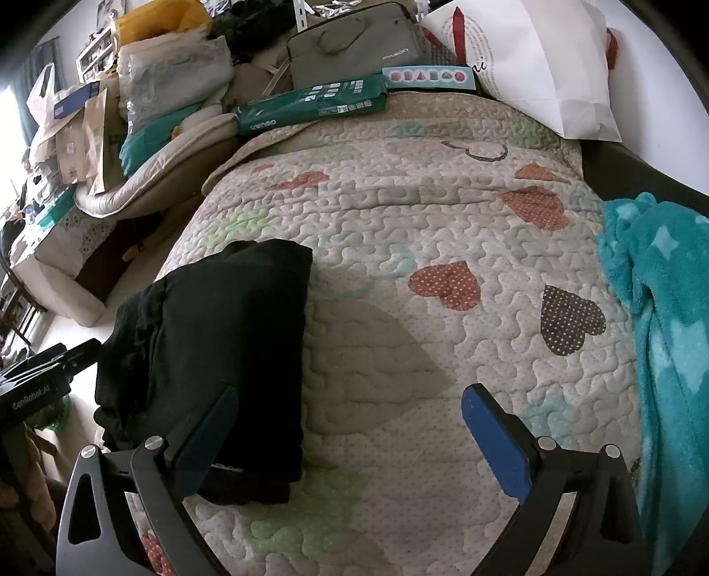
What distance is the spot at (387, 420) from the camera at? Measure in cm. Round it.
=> 17 centimeters from the camera.
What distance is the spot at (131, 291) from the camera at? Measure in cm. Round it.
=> 84 centimeters from the camera.
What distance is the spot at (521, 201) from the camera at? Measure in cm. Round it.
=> 27 centimeters from the camera.
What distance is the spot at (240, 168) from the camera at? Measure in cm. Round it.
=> 46 centimeters from the camera.
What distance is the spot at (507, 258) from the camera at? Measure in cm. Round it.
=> 23 centimeters from the camera.
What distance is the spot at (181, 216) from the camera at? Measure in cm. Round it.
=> 111 centimeters from the camera.
